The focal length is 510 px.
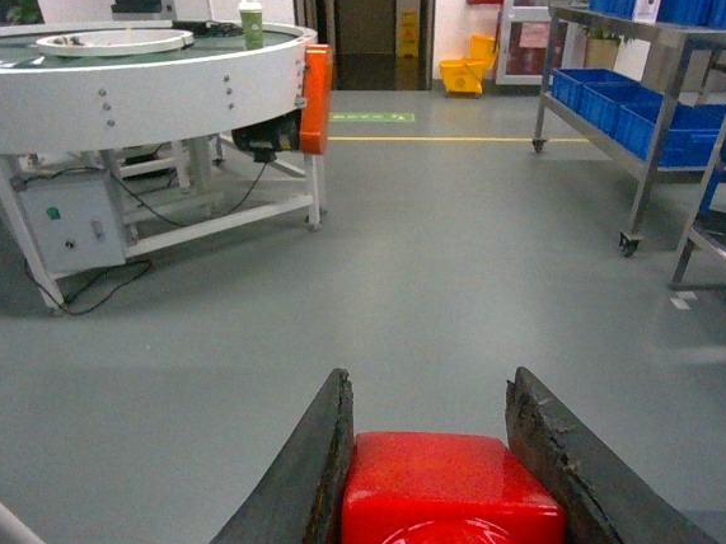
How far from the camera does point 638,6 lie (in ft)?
7.517

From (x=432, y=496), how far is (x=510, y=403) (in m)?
0.040

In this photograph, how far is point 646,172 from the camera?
2057 millimetres

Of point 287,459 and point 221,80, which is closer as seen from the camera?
point 287,459

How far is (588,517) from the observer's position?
0.067 metres

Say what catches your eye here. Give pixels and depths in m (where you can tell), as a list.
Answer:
- red block (449, 495): 0.072 m
- shelf (665, 99)

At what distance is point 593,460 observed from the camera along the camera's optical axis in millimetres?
69

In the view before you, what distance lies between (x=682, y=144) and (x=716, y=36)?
40.2cm

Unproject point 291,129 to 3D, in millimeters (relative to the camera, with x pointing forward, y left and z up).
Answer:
(2123, 293, 586)

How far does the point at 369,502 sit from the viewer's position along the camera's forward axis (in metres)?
0.073

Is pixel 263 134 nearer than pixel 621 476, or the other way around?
pixel 621 476

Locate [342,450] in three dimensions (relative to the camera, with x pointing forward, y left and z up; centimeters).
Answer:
(8.1, 0.3, -2.9)

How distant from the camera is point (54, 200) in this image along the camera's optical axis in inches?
68.73

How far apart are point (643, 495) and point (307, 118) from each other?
2.160m

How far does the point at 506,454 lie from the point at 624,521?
26 millimetres

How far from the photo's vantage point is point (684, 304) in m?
1.910

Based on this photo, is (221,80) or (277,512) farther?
(221,80)

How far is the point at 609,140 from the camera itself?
2396mm
